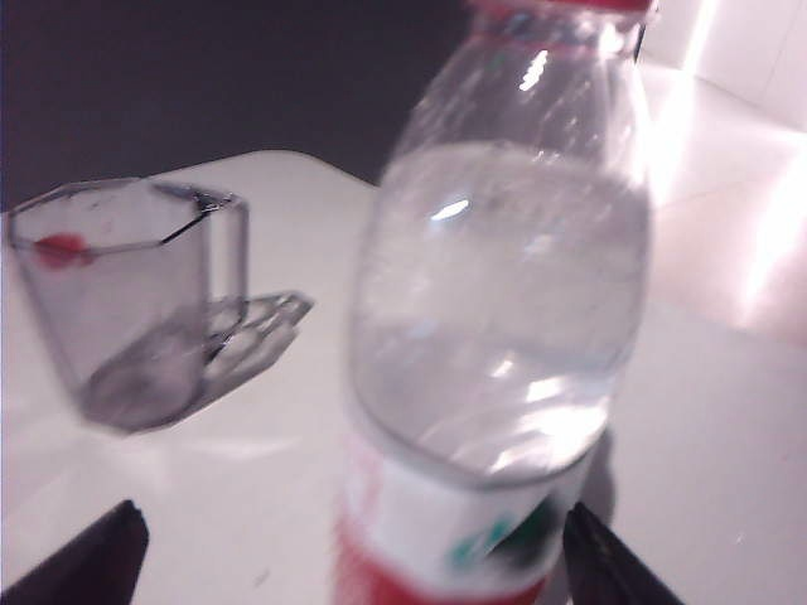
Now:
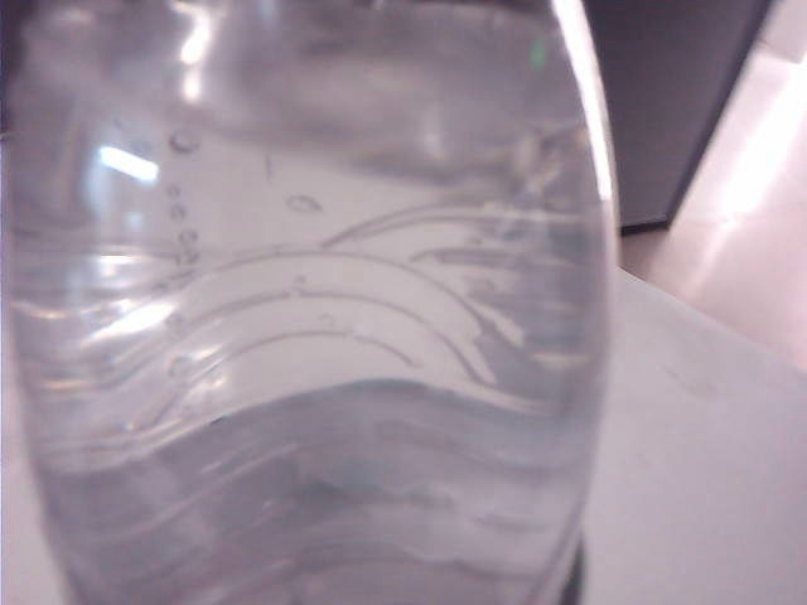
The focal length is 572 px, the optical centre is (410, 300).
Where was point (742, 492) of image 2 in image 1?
[655, 405]
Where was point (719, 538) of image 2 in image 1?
[641, 439]
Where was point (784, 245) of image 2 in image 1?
[693, 231]
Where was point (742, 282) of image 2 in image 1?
[660, 270]
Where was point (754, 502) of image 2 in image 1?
[666, 411]
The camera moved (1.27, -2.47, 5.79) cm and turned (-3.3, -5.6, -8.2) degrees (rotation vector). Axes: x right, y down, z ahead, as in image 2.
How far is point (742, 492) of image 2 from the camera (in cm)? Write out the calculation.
In image 1: (655, 405)
Lens distortion: small
Corrected for the turn = (655, 405) rotated by (3.3, 5.6, 8.2) degrees = (705, 414)
Shift in y = 414 - 492 = -78 px
Pixels from centre = 414 - 300 = 114 px
Depth = (focal length * move down - pixels from centre * move ahead) / shift = (572 * (-2.47) - 114 * 5.79) / (-78) = (-1412.84 - 660.06) / (-78) = -2072.9 / (-78) = 26.6 cm
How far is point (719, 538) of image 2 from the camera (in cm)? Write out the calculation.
In image 1: (641, 439)
Lens distortion: small
Corrected for the turn = (641, 439) rotated by (3.3, 5.6, 8.2) degrees = (684, 446)
Shift in y = 446 - 538 = -92 px
Pixels from centre = 446 - 300 = 146 px
Depth = (focal length * move down - pixels from centre * move ahead) / shift = (572 * (-2.47) - 146 * 5.79) / (-92) = (-1412.84 - 845.34) / (-92) = -2258.18 / (-92) = 24.5 cm
